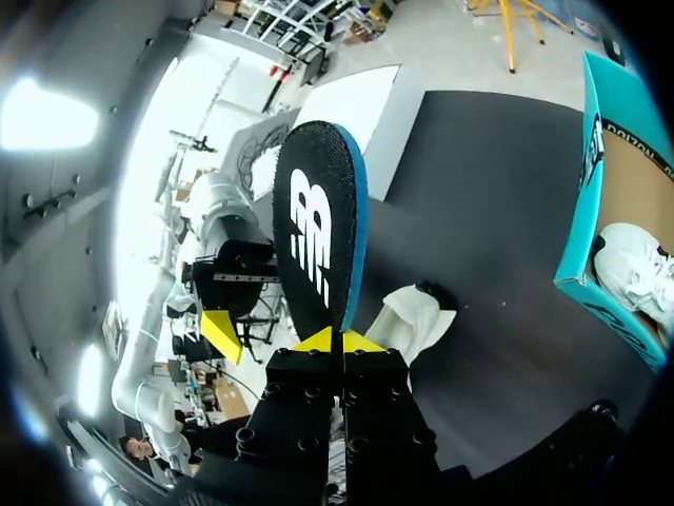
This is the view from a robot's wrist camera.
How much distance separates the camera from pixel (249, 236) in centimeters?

22.9 cm

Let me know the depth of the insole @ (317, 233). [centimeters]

12.8 cm

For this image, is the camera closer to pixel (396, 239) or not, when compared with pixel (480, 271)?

No

